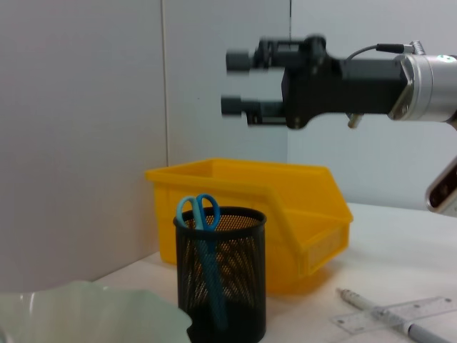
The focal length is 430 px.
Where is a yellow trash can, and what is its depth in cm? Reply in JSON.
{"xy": [300, 199], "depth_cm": 56.3}
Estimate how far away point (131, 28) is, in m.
0.537
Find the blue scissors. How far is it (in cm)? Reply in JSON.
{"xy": [207, 254], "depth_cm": 35.3}
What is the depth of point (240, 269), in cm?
36.1
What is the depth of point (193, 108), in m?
0.651
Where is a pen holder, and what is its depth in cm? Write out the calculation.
Pixel: (221, 261)
Edge pixels: (178, 274), (264, 274)
Size in the image = 264 - 178 = 86 px
Physical size ≈ 7.5 cm
Depth = focal length × physical size / size in the image = 430 × 7.5 / 86 = 37.5 cm
